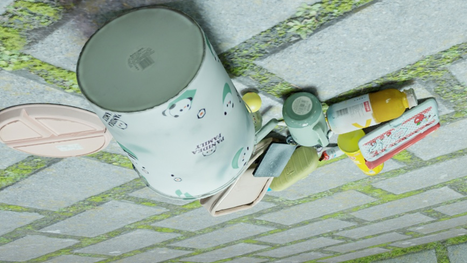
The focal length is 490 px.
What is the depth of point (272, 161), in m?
1.192
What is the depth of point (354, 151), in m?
1.235
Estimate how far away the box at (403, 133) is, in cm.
115.7
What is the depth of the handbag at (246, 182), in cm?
122.8
